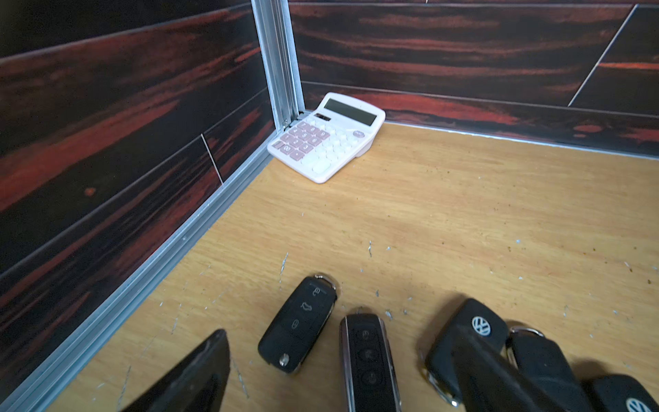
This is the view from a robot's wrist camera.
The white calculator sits 28.6 cm from the gripper's fingertips.
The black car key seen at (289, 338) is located 8.5 cm from the end effector's fingertips.
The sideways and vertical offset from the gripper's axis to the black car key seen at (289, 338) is 3.4 cm to the left and 6.4 cm down.
